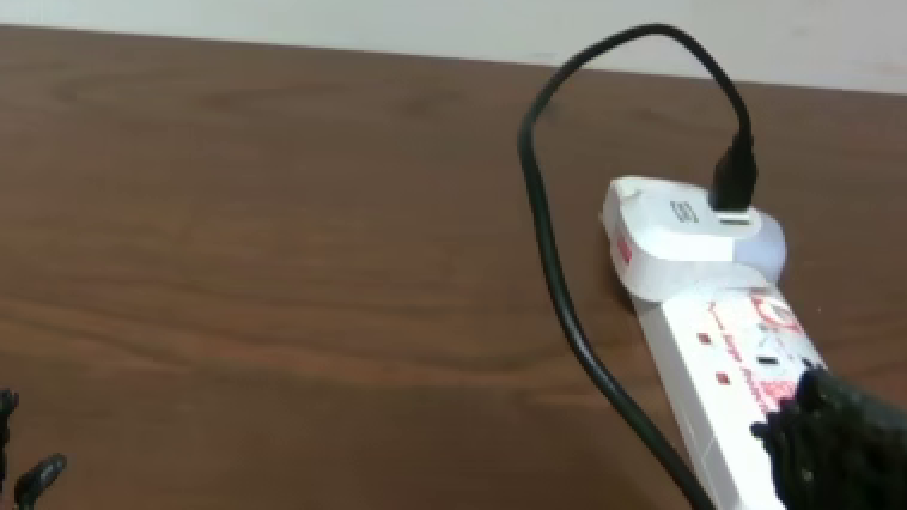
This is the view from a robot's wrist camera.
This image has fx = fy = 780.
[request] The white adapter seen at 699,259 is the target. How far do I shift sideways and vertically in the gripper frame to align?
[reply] 136 millimeters to the right, 99 millimeters down
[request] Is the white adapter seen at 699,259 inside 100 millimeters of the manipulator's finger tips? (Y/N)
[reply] N
